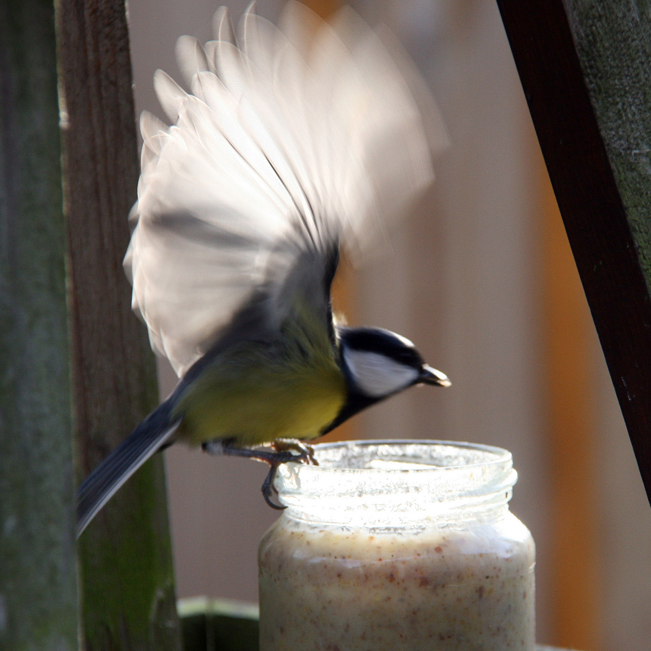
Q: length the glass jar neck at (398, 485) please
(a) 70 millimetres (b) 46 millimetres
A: a
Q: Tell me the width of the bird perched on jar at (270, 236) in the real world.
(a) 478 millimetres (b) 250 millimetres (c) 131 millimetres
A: c
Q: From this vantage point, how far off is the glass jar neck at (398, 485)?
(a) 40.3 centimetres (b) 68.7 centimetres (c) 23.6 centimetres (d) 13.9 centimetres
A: a
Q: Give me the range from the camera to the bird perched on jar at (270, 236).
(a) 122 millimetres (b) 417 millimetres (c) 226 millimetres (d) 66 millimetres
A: b
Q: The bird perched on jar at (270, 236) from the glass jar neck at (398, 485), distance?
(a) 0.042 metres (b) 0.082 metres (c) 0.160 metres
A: b
